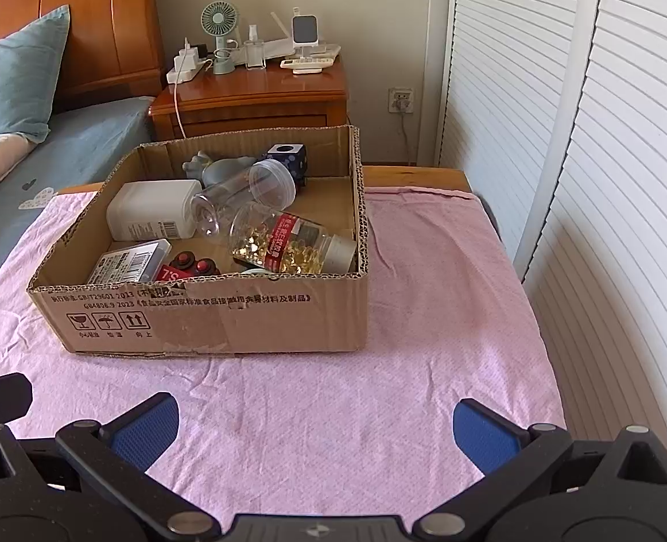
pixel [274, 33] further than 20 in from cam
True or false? true
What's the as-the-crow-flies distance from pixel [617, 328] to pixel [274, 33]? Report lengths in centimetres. 119.7 cm
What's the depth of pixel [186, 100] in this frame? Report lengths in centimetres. 92.9 cm
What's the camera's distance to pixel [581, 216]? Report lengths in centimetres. 53.0 cm
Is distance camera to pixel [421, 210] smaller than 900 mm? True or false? true
